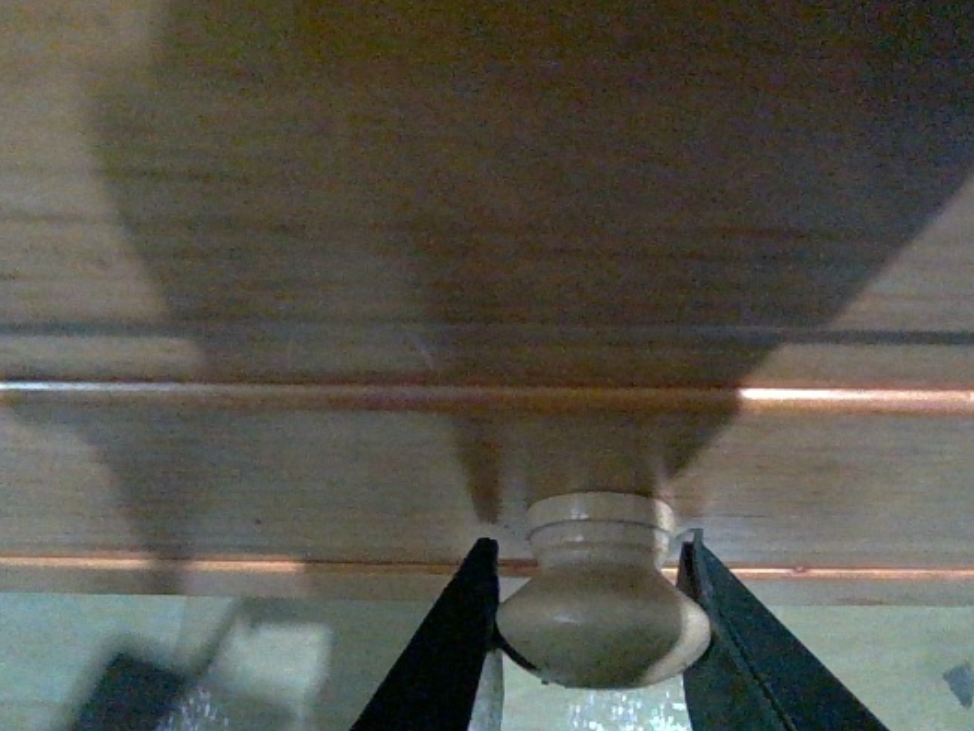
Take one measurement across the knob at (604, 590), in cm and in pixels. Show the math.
Physical span ~ 2.3 cm
Edges: (604, 490), (604, 689)
Span in the image = 689 - 490 = 199 px
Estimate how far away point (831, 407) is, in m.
0.068
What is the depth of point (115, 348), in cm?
6.4
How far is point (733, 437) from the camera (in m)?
0.074
